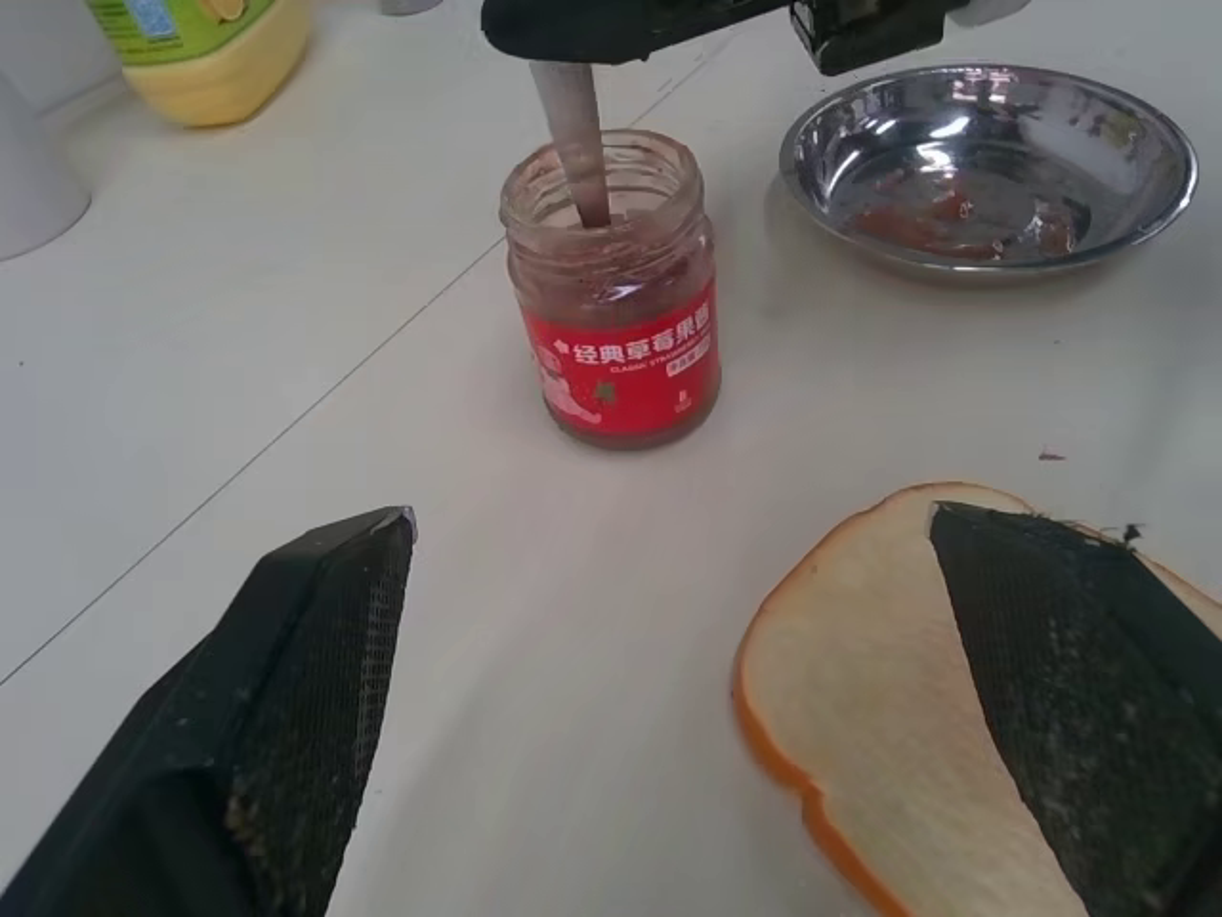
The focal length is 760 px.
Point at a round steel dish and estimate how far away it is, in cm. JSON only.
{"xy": [1127, 222], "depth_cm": 26.9}
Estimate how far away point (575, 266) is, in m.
0.193
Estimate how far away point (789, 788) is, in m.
0.175
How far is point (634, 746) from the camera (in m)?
0.188
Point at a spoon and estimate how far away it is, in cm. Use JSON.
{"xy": [571, 146], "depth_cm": 19.7}
